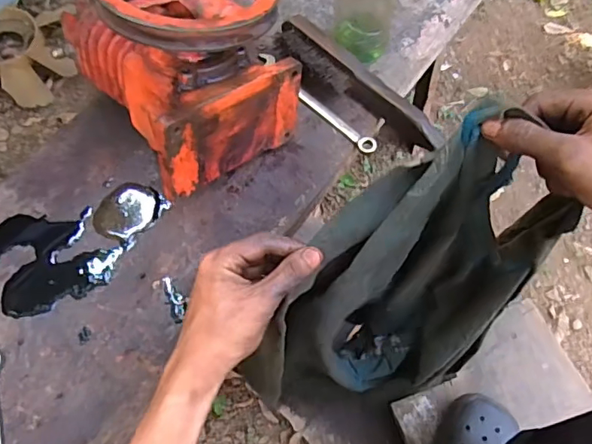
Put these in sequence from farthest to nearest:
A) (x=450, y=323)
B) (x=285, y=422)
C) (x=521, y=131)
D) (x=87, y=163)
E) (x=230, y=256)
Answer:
(x=285, y=422)
(x=87, y=163)
(x=450, y=323)
(x=230, y=256)
(x=521, y=131)

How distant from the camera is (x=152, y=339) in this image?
0.484m

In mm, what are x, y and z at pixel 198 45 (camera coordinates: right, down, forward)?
(-74, -135, 404)

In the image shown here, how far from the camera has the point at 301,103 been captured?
58.7cm

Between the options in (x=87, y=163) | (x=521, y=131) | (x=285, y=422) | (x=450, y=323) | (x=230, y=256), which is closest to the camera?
(x=521, y=131)

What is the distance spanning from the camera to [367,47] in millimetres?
599

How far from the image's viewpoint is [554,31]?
1.181 m

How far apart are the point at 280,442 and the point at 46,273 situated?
1.596 ft

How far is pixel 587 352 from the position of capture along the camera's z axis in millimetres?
874

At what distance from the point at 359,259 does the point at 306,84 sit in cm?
25.6

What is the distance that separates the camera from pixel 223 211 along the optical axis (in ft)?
1.769

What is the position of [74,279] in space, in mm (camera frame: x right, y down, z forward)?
(-216, 56, 516)

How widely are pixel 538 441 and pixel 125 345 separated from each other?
453 mm

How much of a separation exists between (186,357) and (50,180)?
30.3 centimetres

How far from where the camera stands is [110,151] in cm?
58.1

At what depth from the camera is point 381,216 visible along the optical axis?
396mm

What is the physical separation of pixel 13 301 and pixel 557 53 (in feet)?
3.797

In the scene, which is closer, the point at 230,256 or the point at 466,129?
the point at 466,129

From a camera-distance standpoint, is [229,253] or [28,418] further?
[28,418]

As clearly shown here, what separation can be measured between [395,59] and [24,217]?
44.8cm

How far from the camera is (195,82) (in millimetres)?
452

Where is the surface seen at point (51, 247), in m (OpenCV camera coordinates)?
(-0.245, 0.025, 0.533)

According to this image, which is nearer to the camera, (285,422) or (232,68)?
(232,68)
